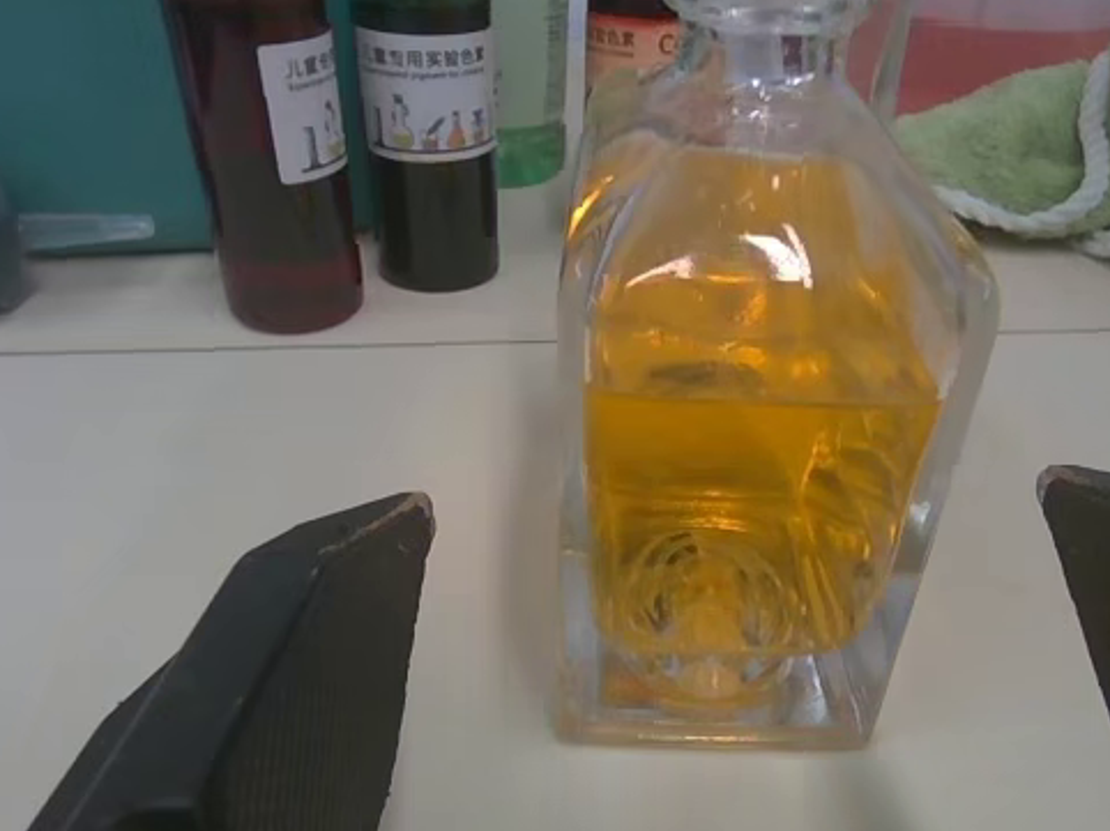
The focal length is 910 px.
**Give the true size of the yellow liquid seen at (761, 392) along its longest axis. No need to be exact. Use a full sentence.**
The true length of the yellow liquid seen at (761, 392), not its pixel size, is 3 in.

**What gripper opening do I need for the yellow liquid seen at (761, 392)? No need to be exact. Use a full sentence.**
The width of the yellow liquid seen at (761, 392) is 2 in.

